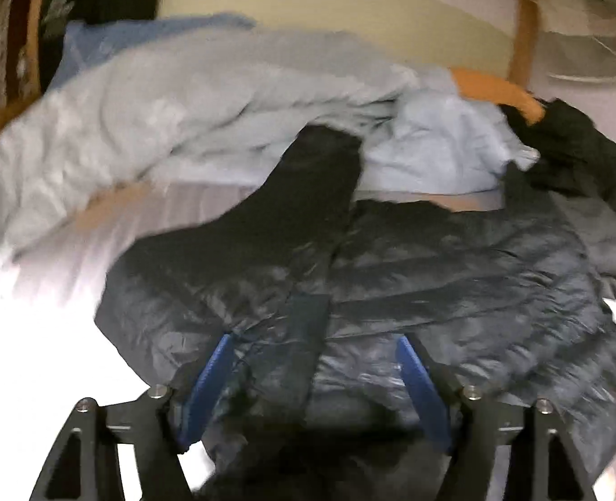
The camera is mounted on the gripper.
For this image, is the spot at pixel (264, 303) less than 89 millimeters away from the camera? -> No
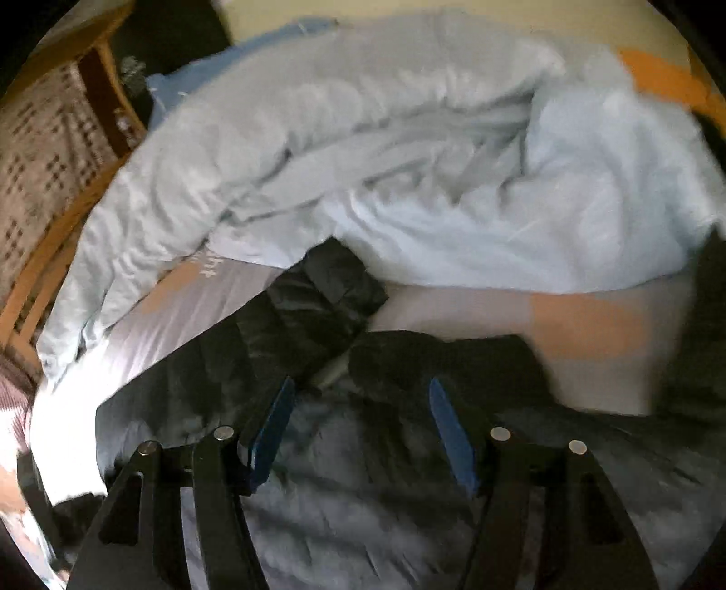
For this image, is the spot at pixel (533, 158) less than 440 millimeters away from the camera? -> Yes
